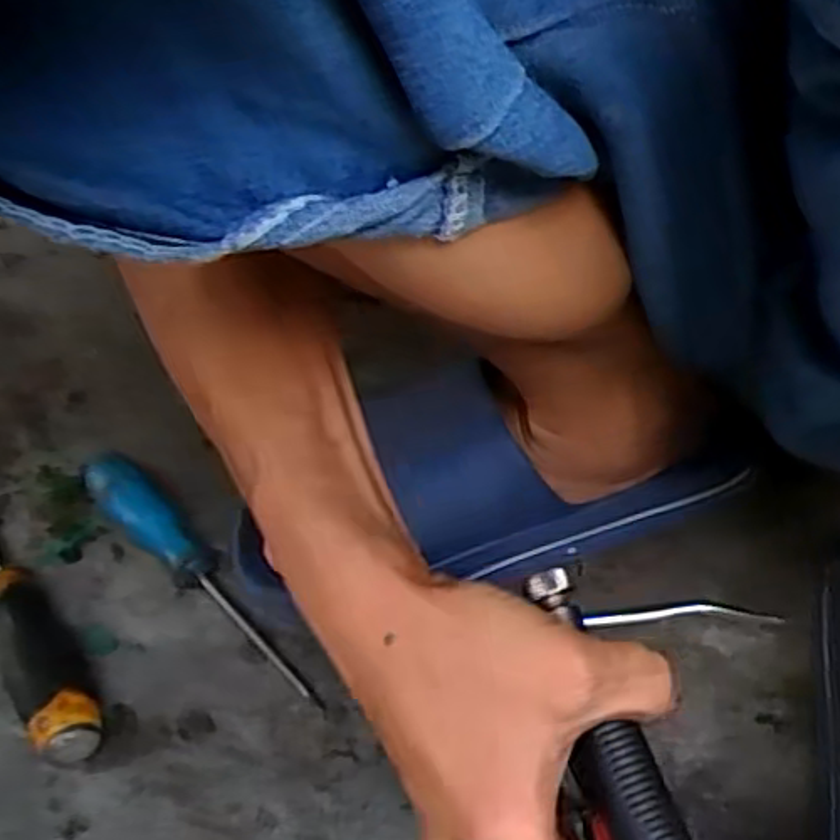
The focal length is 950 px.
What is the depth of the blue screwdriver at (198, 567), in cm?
47.7
